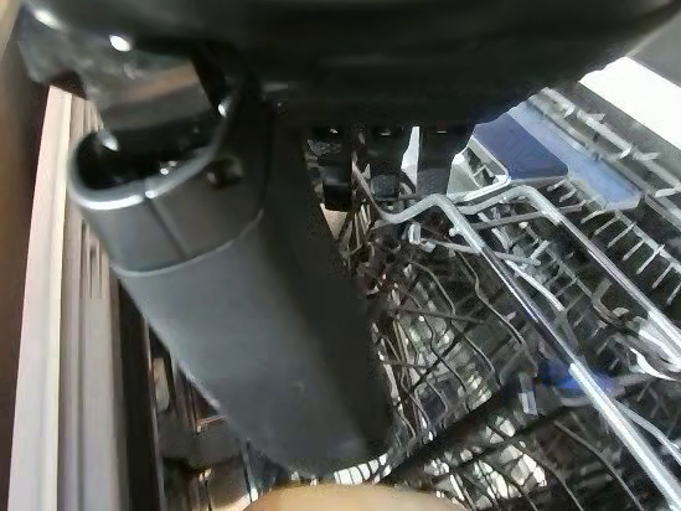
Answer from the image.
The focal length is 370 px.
Is the point at [313, 440] at a shallower depth than the point at [569, 55]? True or false?
false

How much distance separates the camera from the point at [367, 329]? Use a full sentence.
From the lens, the point at [367, 329] is about 8.6 cm away.

Which is nearer in depth, the point at [473, 46] or the point at [349, 426]? Use a full sentence.
Looking at the point at [473, 46] and the point at [349, 426], what sits nearer the lens is the point at [473, 46].

does the point at [378, 391] sit closer to the lens than the point at [174, 294] does
True or false?
false

How distant is the point at [349, 426] from the point at [378, 391]? Use a full sentence.
Measured in 3D, the distance from the point at [378, 391] to the point at [349, 426] is 1.1 cm.

distance the point at [569, 55] and the point at [313, 440]
Use a full sentence.
distance from the point at [569, 55] to the point at [313, 440] is roughly 9.4 cm

